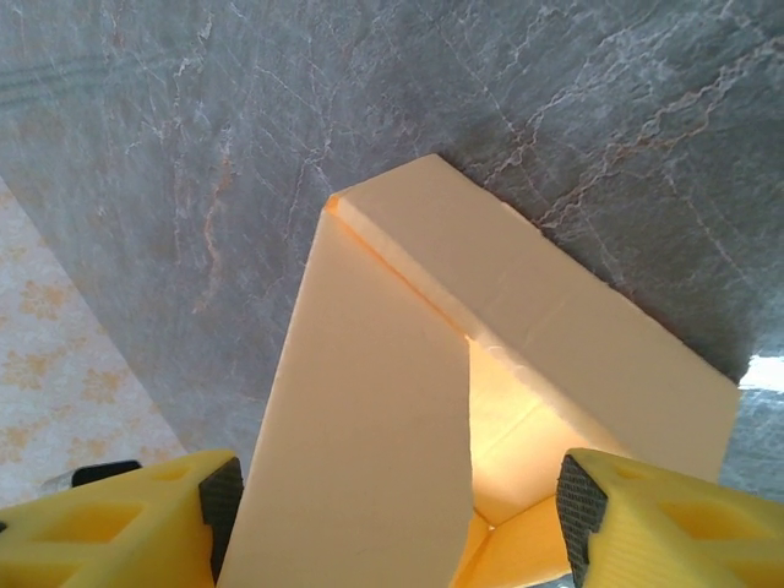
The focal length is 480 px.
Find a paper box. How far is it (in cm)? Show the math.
Pixel: (456, 354)
Opposite edges: (282, 358), (712, 480)
Span in the image = √((712 − 282)² + (480 − 358)²) = 447 px
Real span ≈ 9.2 cm
Distance = focal length × real span / span in the image = 480 × 9.2 / 447 = 9.9 cm
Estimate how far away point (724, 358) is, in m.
0.116
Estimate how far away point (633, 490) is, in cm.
7.1
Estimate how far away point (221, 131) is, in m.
0.211
